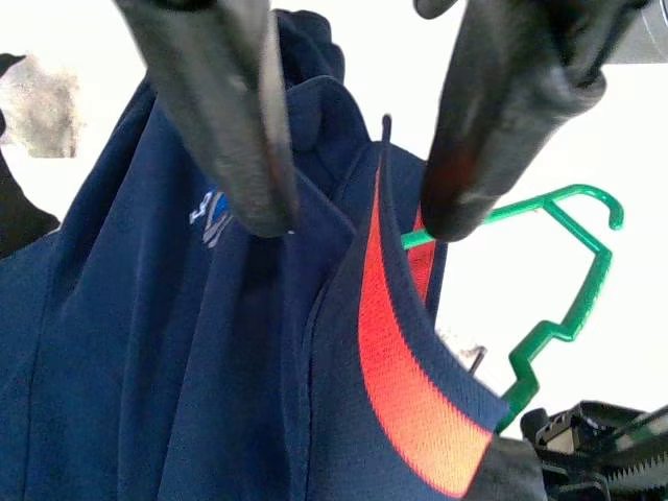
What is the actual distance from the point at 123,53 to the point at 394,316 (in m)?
0.890

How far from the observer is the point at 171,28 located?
0.071 meters

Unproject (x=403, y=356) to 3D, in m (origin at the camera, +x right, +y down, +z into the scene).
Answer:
(0.013, 0.019, 0.078)

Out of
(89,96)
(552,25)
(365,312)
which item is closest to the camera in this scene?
(552,25)

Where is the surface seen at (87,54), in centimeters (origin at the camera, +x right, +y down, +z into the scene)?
(-45.8, -37.8, 76.6)

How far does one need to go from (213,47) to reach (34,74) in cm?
94.9

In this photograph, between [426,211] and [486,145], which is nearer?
[486,145]

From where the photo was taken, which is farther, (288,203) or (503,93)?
(288,203)

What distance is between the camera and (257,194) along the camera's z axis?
0.080 m

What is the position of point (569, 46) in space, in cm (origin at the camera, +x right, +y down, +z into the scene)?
(3.6, -3.2, 6.3)

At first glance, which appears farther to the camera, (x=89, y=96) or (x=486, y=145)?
(x=89, y=96)

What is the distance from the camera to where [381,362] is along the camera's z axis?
0.082 meters

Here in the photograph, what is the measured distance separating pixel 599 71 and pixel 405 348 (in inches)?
2.23

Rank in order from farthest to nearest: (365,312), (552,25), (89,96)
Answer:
(89,96), (365,312), (552,25)

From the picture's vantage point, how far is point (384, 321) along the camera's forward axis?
8.1cm

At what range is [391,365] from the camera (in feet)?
0.264

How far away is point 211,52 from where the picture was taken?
0.229 ft

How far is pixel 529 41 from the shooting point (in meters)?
0.064

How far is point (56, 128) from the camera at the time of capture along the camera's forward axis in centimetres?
83.3

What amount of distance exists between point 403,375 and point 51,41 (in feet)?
3.120

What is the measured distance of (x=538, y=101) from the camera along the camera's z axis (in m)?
0.067

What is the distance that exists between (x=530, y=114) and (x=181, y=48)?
0.060 metres

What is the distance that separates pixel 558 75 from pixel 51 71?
96.8 cm
